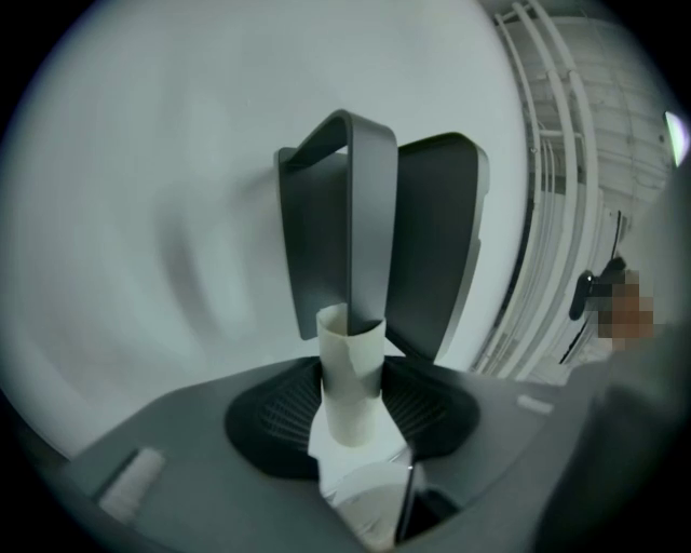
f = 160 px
> is the camera less than 7 cm away from point (232, 334)
no
> is the camera less than 20 cm away from the bare core at (350, 375)
yes
> is the camera less than 3 cm away from point (230, 196)
no
> is the camera less than 20 cm away from point (450, 302)
yes
> is the camera less than 20 cm away from point (239, 306)
yes
> is the camera less than 20 cm away from point (418, 166)
yes
